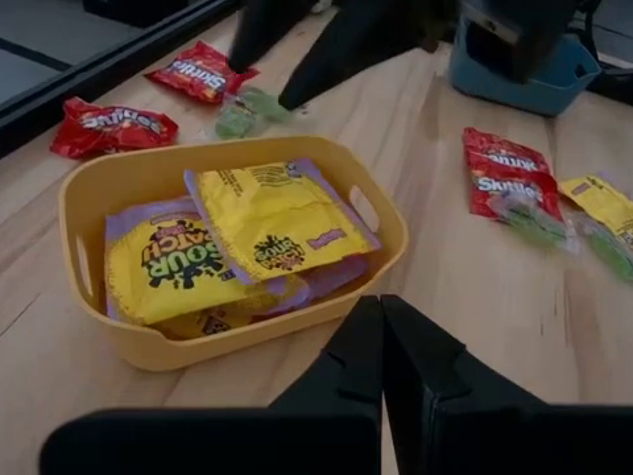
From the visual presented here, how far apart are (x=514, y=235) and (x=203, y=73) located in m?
0.292

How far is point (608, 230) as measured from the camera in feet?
1.126

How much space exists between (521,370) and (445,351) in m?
0.204

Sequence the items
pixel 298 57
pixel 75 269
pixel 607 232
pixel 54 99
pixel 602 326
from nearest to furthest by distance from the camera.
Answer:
pixel 75 269 < pixel 602 326 < pixel 54 99 < pixel 607 232 < pixel 298 57

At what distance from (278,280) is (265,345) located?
4.5 cm

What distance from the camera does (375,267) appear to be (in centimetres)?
23.8

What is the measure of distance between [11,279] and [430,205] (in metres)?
0.272

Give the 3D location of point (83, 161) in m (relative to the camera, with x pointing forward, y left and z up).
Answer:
(0.294, 0.157, 0.051)

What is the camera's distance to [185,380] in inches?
8.09

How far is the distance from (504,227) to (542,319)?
83 mm

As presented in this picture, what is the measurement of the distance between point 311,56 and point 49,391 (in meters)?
0.189

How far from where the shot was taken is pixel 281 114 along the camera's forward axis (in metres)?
0.372

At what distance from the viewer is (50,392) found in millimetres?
192

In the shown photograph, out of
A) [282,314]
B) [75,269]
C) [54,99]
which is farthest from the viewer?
[54,99]

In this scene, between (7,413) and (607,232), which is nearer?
(7,413)

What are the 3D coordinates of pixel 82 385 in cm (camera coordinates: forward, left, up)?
(19.6, 10.6, -6.7)

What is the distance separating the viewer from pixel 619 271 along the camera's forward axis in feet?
1.035

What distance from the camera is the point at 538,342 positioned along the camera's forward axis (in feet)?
0.844

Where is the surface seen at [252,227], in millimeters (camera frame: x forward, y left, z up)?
(217, 32, 5)

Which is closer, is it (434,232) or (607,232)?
(434,232)

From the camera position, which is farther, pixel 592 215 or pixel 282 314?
pixel 592 215

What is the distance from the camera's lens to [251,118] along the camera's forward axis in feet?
1.160

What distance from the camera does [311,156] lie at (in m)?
0.260
